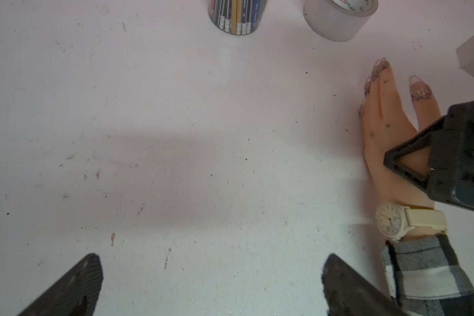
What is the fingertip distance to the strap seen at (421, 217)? 224 millimetres
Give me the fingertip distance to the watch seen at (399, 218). 217 millimetres
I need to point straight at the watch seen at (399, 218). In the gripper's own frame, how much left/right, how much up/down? 181 millimetres to the right and 71 millimetres down
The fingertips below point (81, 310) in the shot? no
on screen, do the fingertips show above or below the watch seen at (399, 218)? below
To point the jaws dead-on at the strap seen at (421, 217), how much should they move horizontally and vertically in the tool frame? 195 millimetres to the right and 64 millimetres down
